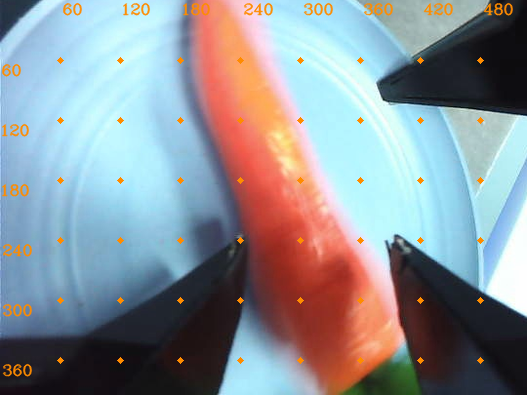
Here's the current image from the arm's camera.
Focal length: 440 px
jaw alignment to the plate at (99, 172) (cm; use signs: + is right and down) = [-7.9, -1.2]
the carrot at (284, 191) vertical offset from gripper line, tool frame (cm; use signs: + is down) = -0.3
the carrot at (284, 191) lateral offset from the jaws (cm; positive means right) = -1.4
